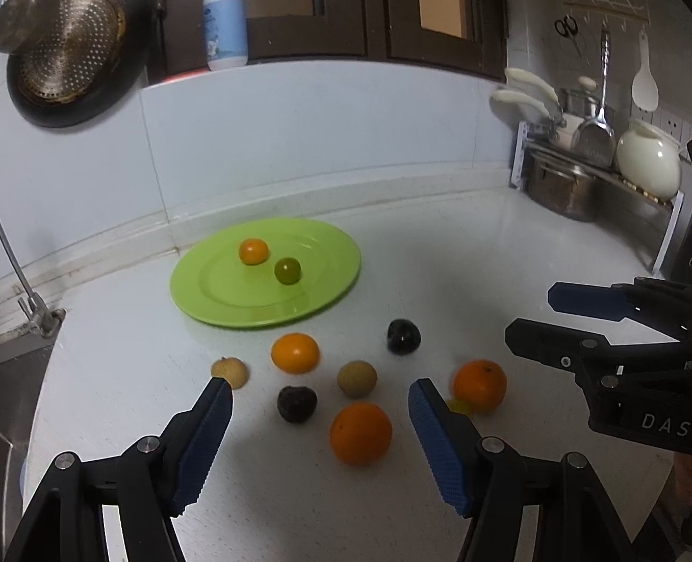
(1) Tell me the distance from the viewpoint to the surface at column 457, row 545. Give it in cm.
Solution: 12.5cm
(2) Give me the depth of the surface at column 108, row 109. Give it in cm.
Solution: 27.2cm
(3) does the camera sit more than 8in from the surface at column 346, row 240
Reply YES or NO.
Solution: YES
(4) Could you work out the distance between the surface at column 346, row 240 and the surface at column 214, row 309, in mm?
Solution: 174mm
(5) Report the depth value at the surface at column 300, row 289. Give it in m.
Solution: 0.318m
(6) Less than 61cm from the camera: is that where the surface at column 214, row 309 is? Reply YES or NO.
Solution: YES
